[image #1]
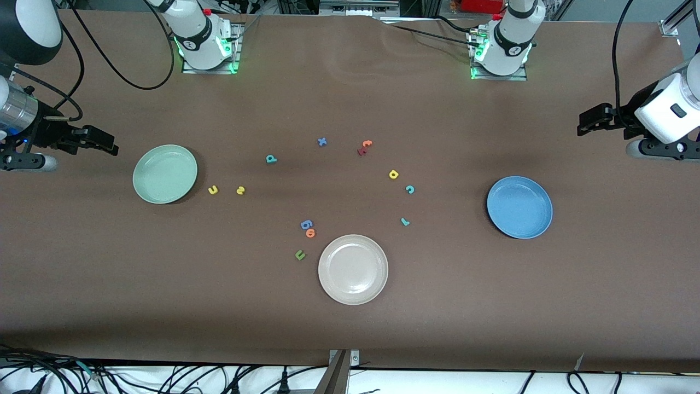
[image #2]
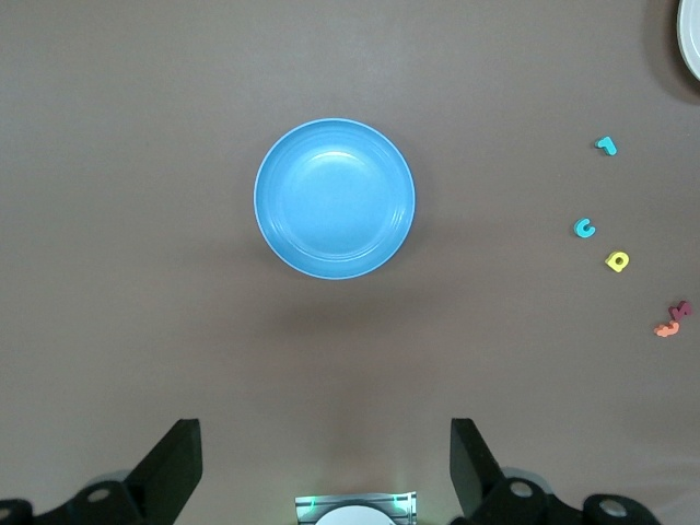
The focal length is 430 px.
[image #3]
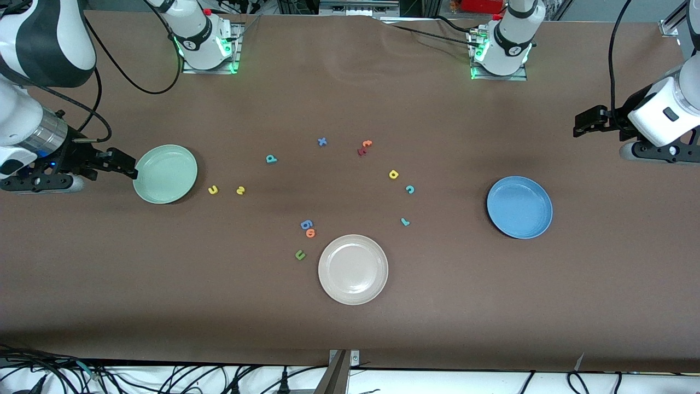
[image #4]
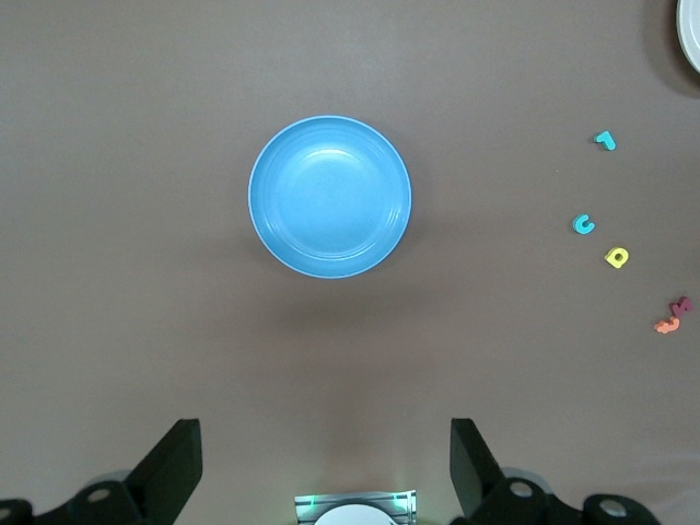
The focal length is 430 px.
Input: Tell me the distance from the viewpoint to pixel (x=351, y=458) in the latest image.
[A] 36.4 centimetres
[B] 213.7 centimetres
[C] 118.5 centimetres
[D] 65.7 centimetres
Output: D
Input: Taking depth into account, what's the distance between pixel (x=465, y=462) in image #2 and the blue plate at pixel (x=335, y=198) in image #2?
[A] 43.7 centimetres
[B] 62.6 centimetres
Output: A
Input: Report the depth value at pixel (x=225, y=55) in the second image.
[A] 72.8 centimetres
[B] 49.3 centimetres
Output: B
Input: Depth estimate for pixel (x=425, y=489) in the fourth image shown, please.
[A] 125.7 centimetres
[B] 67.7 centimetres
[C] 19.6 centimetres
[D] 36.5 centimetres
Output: B
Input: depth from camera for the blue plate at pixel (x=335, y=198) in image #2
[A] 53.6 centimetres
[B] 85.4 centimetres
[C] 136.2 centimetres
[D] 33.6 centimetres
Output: A
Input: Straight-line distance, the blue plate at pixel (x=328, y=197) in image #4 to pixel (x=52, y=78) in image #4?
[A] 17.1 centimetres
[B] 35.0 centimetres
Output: B
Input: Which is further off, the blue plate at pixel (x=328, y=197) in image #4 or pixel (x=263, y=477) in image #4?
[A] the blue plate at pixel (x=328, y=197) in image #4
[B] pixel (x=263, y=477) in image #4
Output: B
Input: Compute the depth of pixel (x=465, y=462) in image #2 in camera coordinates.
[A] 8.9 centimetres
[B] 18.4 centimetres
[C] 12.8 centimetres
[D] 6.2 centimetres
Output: C
